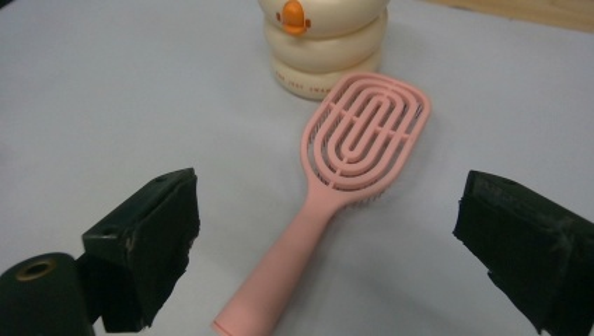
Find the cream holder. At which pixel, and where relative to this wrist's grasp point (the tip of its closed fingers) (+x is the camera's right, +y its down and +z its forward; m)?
[322,42], offset (0.011, -0.100, 0.115)

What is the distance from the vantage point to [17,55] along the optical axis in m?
0.35

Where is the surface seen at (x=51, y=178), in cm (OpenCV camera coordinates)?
(-20.9, 0.9, 25.8)

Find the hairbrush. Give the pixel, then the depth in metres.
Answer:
(353, 149), 0.214 metres

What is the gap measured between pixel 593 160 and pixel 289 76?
9.43 inches

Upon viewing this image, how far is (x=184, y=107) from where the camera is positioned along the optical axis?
11.28 inches

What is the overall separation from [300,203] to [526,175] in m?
0.17

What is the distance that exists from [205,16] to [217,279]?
30.5cm

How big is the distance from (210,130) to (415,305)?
20.7cm

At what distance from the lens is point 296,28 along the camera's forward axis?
210 millimetres

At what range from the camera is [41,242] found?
0.23 m

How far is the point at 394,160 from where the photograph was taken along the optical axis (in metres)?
0.21

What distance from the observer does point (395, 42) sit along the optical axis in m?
0.31

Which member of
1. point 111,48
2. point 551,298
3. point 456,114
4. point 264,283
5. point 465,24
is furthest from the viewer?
point 111,48

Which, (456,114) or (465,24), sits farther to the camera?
(465,24)

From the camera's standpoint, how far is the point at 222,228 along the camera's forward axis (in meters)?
0.22

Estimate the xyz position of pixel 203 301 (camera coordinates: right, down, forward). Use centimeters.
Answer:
(-6.0, 8.7, 19.7)

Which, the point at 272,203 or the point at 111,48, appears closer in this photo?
the point at 272,203

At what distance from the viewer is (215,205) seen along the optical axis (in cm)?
23.2
